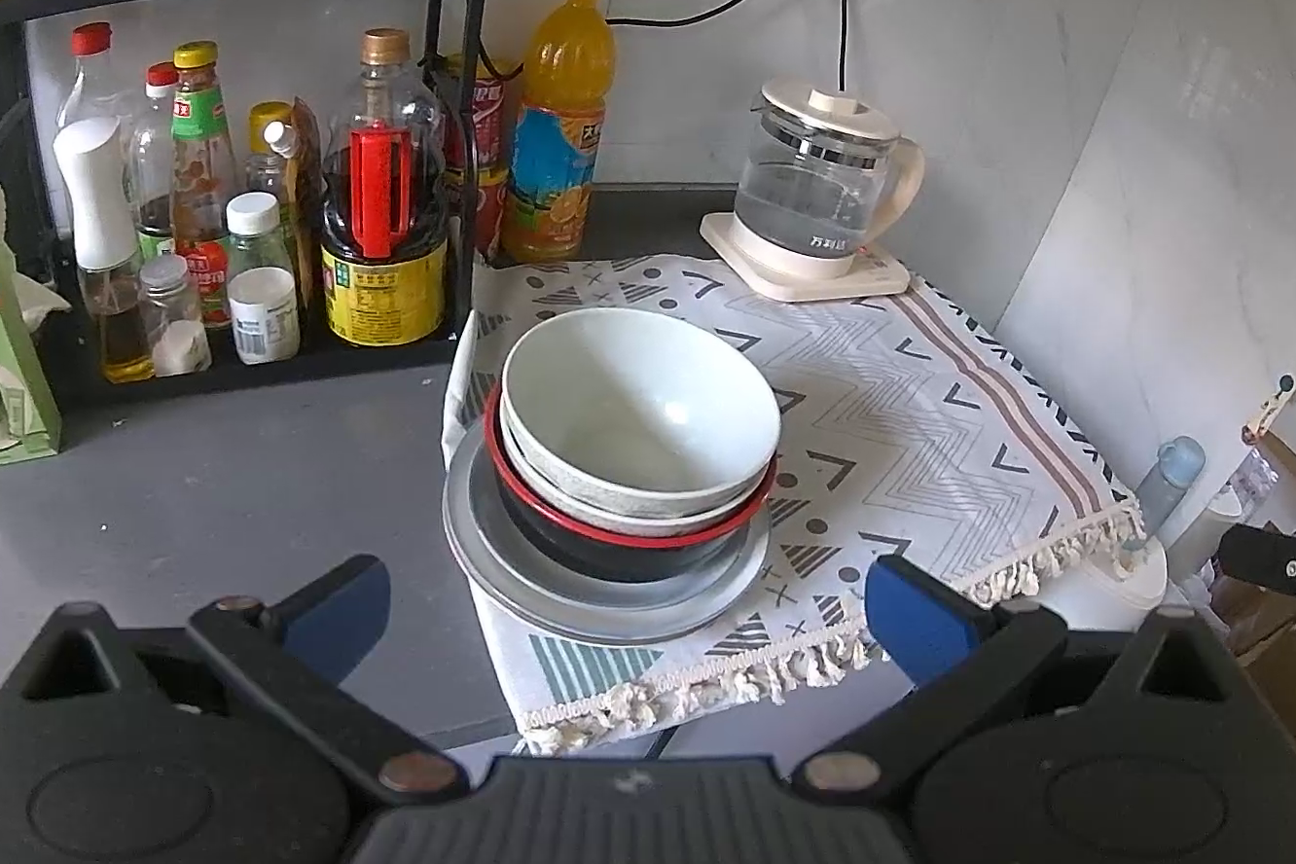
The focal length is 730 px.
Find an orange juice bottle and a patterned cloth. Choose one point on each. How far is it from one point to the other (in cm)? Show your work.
Orange juice bottle: pixel (567, 83), depth ≈ 60.7 cm
Patterned cloth: pixel (918, 438), depth ≈ 62.9 cm
Gap across the image ≈ 45.2 cm
Depth gap = 62.9 - 60.7 = 2.2 cm
Total distance = √(gap across the image² + depth gap²) = √(45.2² + 2.2²) = 45.3 cm
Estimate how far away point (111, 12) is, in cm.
43.1
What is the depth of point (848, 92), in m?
0.847
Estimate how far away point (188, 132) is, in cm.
43.3
